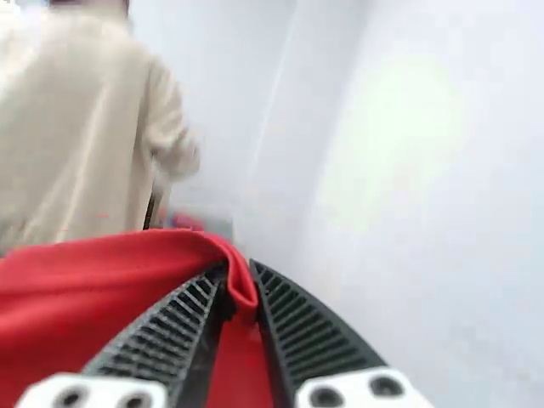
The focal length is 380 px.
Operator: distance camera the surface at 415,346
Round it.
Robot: About 75 centimeters.
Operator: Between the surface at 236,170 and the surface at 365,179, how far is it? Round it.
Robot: About 64 centimeters.
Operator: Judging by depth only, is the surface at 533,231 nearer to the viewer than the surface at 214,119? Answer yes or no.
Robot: Yes.
